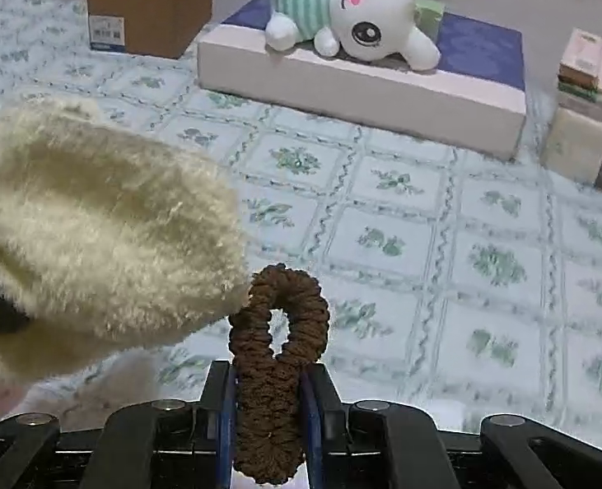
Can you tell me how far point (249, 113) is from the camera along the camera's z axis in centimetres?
65.0

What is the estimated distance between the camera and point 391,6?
0.594 m

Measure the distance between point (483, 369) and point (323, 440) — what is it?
1.142ft

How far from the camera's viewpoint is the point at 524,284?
482mm

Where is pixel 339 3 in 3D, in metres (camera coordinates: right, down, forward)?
(0.042, -0.248, 0.602)

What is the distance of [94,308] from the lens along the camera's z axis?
0.155 m

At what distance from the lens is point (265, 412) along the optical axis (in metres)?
0.125

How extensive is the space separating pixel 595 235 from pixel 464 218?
0.438 ft

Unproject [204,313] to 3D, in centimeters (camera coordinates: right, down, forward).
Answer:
(-2.5, 1.8, 16.1)

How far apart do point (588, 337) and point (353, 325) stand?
0.621 feet

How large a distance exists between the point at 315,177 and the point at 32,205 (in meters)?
0.431

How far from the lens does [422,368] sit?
1.356 feet

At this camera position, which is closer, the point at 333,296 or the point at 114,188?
the point at 114,188

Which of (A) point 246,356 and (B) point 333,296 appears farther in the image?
(B) point 333,296

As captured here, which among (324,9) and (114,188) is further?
(324,9)

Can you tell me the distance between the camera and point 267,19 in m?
0.715

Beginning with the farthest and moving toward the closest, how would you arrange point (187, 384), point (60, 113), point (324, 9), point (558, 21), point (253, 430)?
point (558, 21) → point (324, 9) → point (187, 384) → point (60, 113) → point (253, 430)

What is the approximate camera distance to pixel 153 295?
0.513ft

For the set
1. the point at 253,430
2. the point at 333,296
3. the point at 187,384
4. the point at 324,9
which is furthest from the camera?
the point at 324,9

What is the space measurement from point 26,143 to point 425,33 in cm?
57.9

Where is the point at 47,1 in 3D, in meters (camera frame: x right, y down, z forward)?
(-0.395, -0.382, 0.855)

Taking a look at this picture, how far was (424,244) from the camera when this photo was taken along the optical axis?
1.685 feet

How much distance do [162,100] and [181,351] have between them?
1.150 ft
